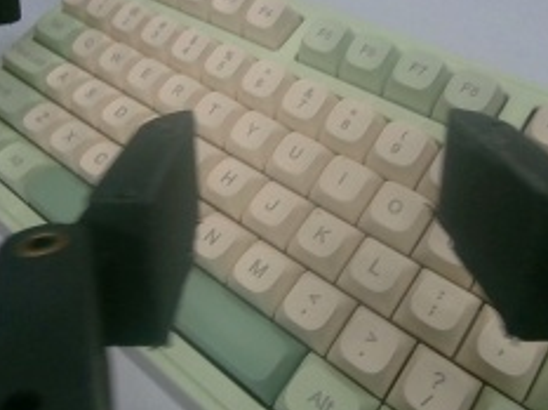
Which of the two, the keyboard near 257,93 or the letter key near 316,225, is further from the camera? the keyboard
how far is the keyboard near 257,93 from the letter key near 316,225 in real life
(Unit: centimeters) 5.6 cm
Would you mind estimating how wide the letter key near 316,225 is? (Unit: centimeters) 1.6 cm
